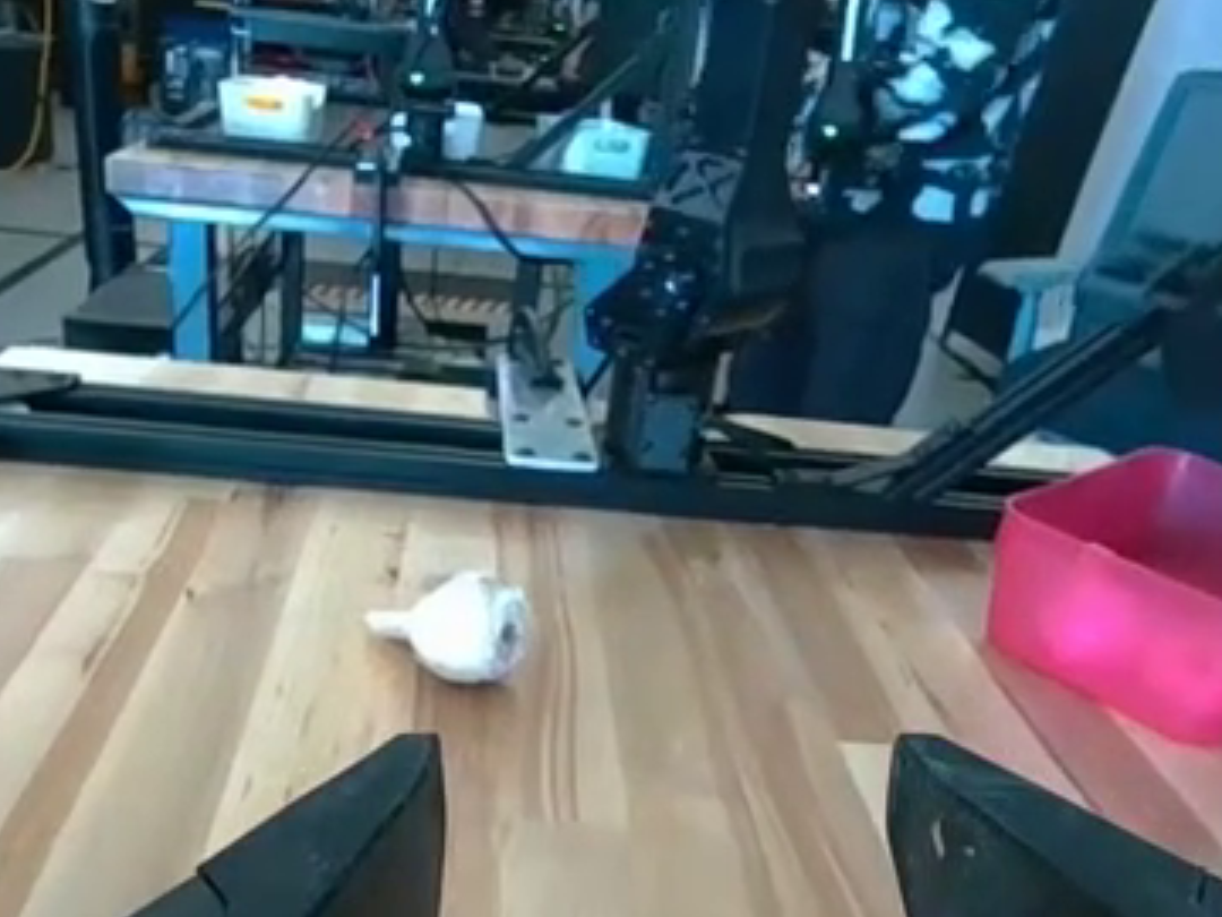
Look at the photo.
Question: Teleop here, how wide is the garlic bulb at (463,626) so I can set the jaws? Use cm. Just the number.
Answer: 3.6

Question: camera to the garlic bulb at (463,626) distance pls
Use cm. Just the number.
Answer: 41.1

